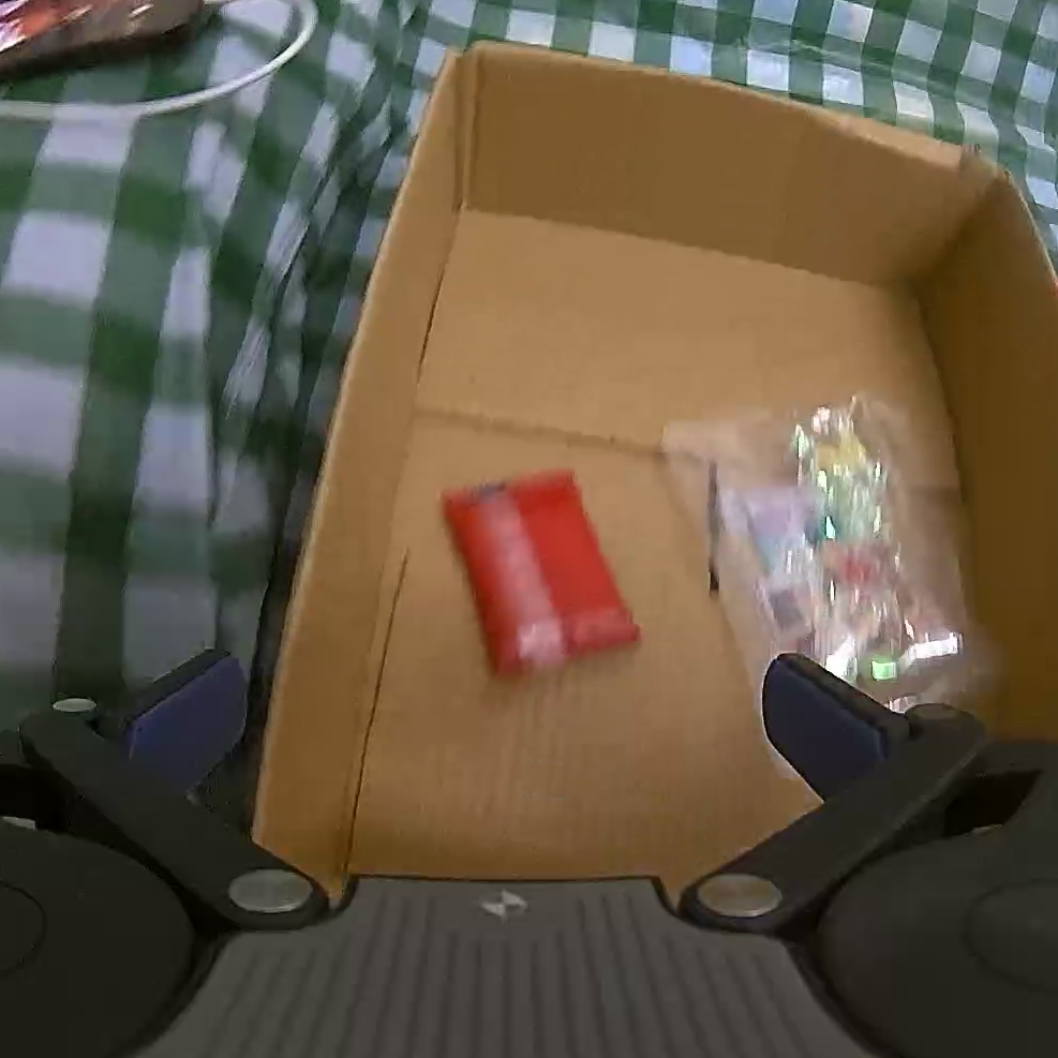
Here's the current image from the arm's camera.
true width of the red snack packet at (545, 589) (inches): 2.1
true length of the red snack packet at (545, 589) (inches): 3.0
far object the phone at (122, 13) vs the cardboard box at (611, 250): cardboard box
